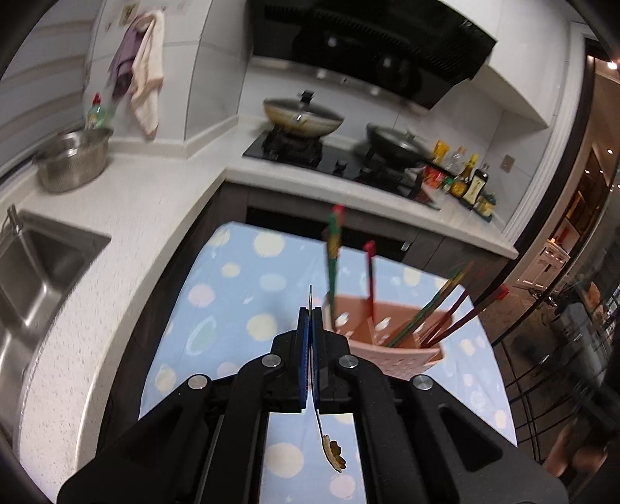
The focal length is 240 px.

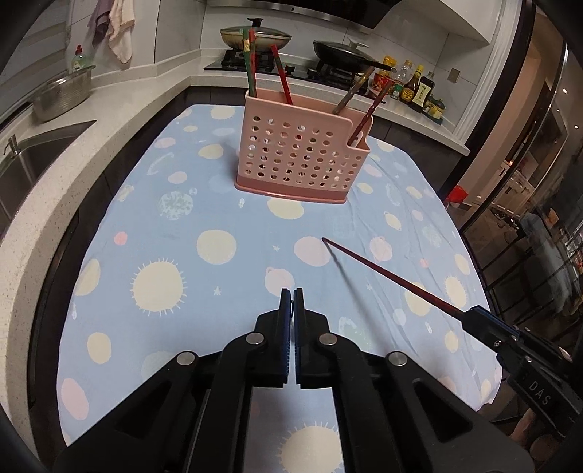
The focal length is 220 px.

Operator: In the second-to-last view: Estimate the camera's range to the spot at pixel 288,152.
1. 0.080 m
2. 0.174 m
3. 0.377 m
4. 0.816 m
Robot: 4
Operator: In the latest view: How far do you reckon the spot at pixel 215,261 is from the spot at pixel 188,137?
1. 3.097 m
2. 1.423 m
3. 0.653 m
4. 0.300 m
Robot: 4
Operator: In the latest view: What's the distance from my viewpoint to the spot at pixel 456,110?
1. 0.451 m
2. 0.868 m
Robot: 2
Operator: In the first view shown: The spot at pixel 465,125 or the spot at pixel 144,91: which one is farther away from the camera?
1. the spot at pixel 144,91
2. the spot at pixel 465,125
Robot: 2
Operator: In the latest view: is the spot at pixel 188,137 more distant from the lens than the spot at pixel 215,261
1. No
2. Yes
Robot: 2
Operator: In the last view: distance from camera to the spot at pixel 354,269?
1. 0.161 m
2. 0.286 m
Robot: 2
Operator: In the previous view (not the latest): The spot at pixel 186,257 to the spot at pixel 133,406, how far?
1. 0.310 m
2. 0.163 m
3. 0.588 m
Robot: 1
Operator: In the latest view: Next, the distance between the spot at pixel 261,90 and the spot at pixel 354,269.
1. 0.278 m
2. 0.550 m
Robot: 1
